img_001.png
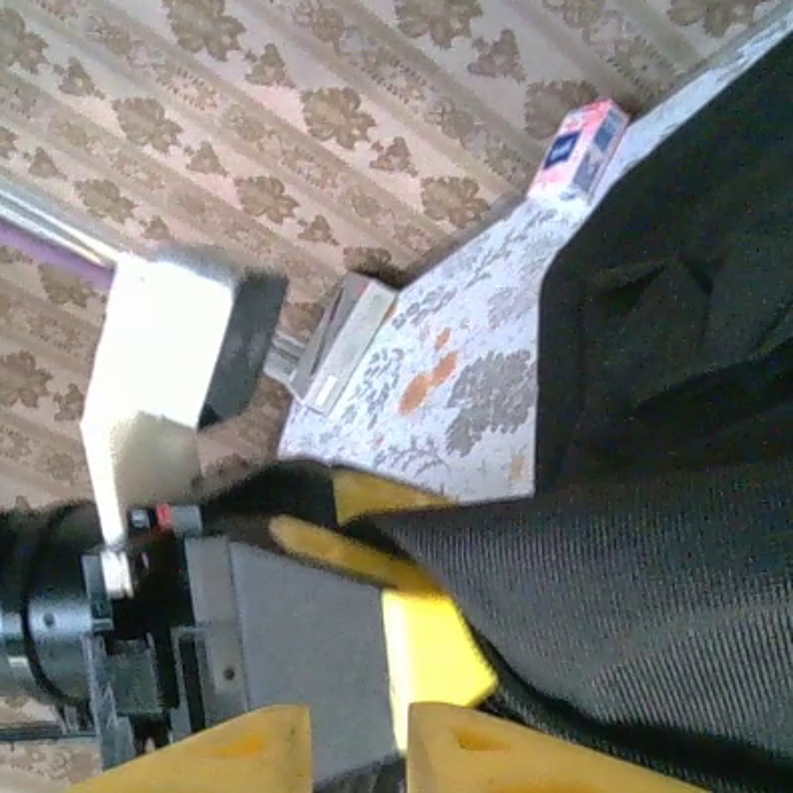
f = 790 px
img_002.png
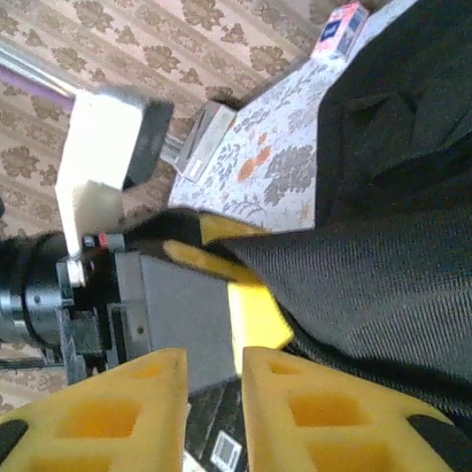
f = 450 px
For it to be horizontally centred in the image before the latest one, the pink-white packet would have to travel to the left.
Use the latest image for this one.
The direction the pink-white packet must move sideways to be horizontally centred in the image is left.
